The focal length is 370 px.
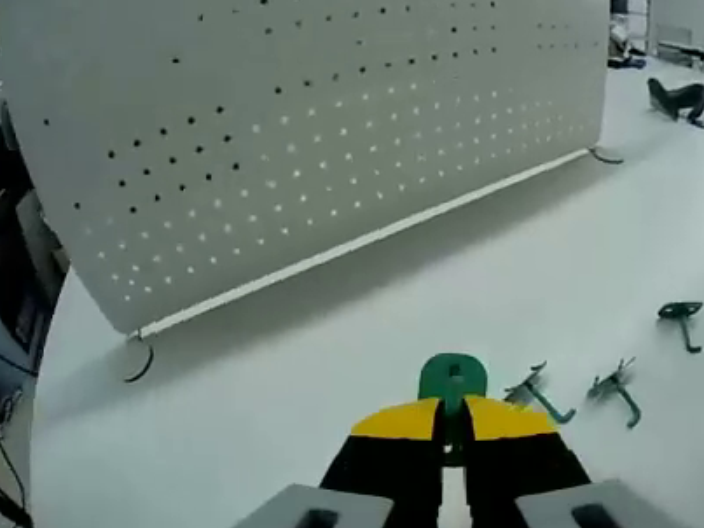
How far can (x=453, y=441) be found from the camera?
110mm

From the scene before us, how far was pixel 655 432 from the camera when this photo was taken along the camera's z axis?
0.166 m

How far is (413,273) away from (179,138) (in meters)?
0.246

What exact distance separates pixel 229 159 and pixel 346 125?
0.111m

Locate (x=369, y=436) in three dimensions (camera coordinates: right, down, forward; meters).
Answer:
(0.002, 0.044, 0.088)

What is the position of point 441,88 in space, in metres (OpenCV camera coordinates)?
(0.084, -0.176, 0.334)

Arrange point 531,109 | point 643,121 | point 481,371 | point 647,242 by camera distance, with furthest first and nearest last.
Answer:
1. point 643,121
2. point 531,109
3. point 647,242
4. point 481,371

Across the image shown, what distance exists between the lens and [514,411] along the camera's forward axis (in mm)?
88

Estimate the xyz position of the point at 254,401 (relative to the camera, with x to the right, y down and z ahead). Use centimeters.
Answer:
(-8.2, 10.8, 27.4)

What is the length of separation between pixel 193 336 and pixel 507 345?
0.948ft

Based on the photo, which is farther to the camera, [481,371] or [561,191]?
[561,191]

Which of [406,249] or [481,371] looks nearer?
[481,371]

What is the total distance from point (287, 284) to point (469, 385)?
0.277m

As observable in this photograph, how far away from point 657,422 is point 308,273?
0.339 m

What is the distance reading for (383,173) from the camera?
1.199 ft

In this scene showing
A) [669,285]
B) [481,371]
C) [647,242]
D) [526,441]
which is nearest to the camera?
[526,441]

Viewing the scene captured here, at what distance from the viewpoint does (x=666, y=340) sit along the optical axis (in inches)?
8.43

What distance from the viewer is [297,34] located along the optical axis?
259 mm

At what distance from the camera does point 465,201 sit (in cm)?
42.9

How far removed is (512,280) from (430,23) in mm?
257

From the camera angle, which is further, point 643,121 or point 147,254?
point 643,121

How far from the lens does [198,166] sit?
0.954 ft

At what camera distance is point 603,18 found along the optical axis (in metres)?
0.346
